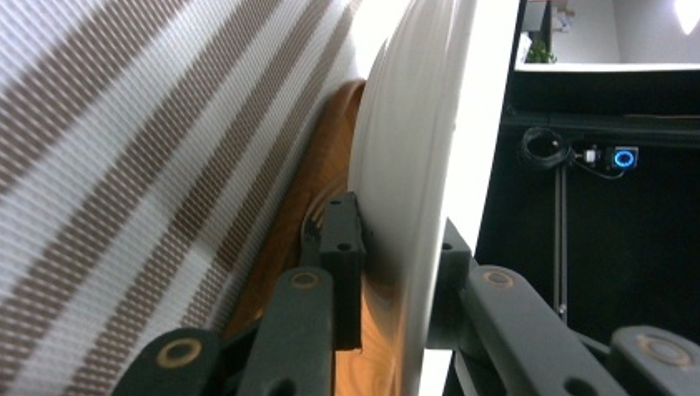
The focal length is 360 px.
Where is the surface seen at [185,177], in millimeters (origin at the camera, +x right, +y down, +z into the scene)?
(-45, -6, 98)

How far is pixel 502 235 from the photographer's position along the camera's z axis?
1338mm

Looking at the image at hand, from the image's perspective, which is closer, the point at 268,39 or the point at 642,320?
the point at 268,39

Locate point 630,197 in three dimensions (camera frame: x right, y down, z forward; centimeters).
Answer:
(97.9, -0.3, 125.1)

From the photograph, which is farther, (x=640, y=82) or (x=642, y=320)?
(x=640, y=82)

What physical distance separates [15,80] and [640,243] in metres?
1.53

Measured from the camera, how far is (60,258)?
0.229ft

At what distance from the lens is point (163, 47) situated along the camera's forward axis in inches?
3.37

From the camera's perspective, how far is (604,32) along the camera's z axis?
11.882ft

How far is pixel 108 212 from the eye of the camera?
7.8 cm

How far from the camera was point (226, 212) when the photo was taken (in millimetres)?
117

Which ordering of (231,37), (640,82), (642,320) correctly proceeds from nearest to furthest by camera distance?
1. (231,37)
2. (642,320)
3. (640,82)

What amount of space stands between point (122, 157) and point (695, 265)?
153.5 centimetres

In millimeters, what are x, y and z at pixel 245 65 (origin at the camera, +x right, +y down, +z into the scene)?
(-34, -42, 115)

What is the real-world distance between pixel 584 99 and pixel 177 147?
1.54 metres

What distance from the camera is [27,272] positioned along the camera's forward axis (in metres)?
0.07

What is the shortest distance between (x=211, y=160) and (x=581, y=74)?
1.50 metres

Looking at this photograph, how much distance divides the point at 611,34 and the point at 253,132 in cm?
464.7

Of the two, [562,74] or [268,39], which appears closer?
[268,39]

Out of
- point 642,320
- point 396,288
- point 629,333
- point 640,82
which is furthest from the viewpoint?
point 640,82

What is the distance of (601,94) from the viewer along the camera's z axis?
4.170 feet

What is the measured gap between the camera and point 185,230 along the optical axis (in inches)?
3.97

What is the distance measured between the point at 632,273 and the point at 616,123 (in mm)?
514
